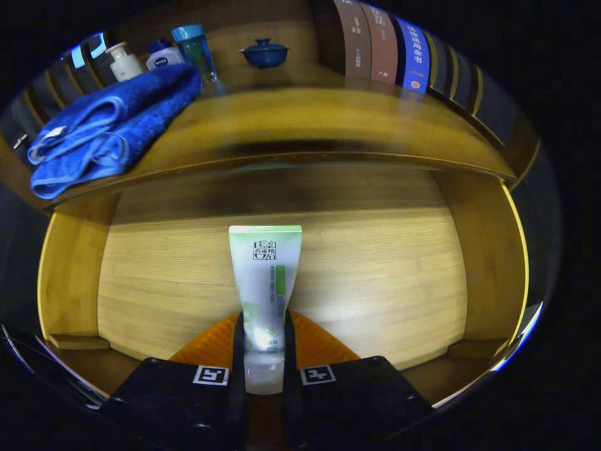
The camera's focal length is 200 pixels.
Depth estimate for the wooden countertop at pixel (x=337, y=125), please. Approximately 0.123 m.
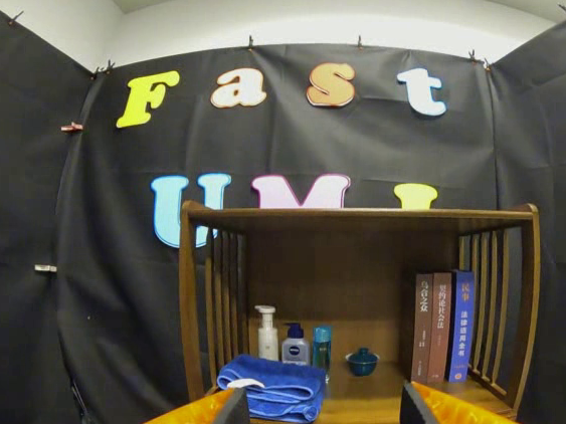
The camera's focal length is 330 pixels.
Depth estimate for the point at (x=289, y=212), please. Approximately 0.486 m.
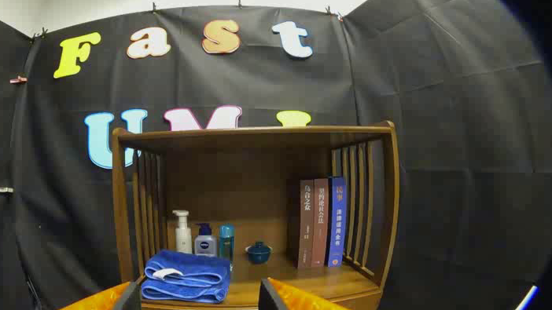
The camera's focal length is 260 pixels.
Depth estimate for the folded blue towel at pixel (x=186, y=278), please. Approximately 0.436 m.
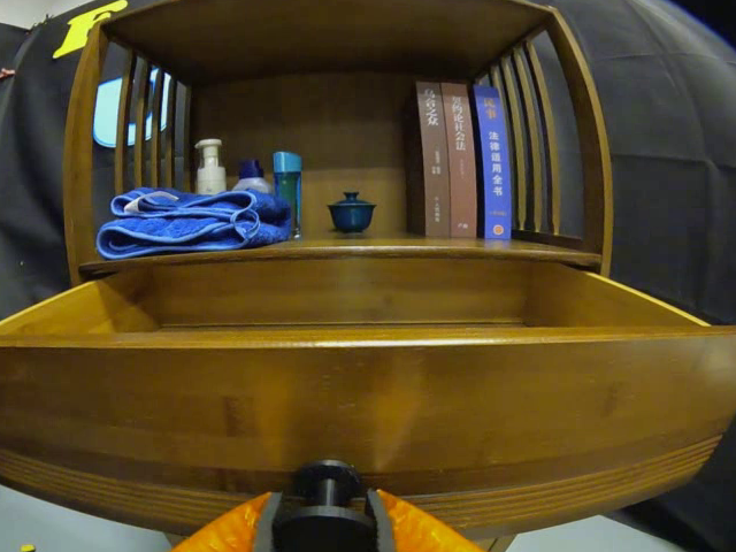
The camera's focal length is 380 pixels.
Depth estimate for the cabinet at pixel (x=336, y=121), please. Approximately 0.634 m.
